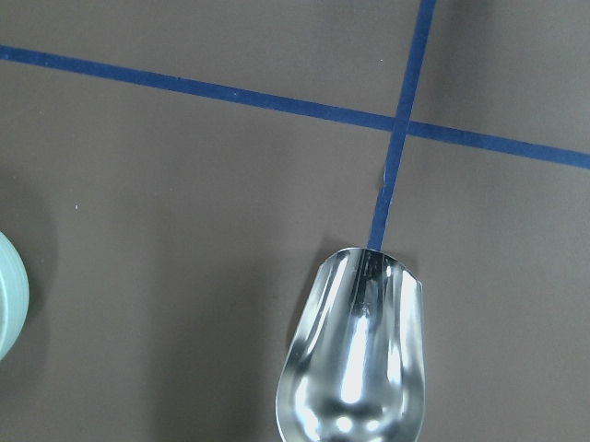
In this picture, how far from the camera is the surface at (123, 317)? Answer in inches.

12.6

how far away is the surface at (166, 359) from the surface at (123, 317)
Answer in inches.

1.8

What is the Euclidean distance between the surface at (27, 304) and the surface at (305, 351)? Answer in inches.

7.7

the surface at (338, 15) further than 18 inches from cam

No

Q: distance between the surface at (371, 156) and the surface at (338, 15)? Answer in inches.

3.9

Please tell me the depth of the surface at (166, 359) as seen from the camera. Answer in inches.

12.6

Give me the depth of the surface at (159, 329). Answer in inches.

12.6

The surface at (305, 351): more than 30 inches from the lens or not?

No

